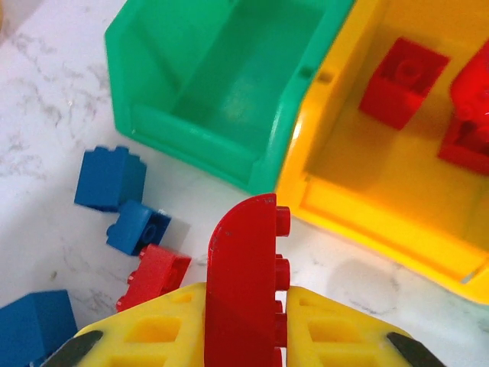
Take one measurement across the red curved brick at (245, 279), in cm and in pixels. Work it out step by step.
Actual size ≈ 2.3 cm
Edge pixels: (206, 278), (289, 282)
Size in the image = √((289 − 206)² + (282 − 278)²) = 83 px
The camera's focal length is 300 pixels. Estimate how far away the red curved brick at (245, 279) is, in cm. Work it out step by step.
Depth = focal length × actual size / size in the image = 300 × 2.3 / 83 = 8.3 cm
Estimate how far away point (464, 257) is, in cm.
14.2
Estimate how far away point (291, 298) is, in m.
0.081
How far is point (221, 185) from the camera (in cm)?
21.8
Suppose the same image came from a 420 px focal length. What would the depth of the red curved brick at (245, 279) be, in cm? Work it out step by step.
Depth = focal length × actual size / size in the image = 420 × 2.3 / 83 = 11.6 cm
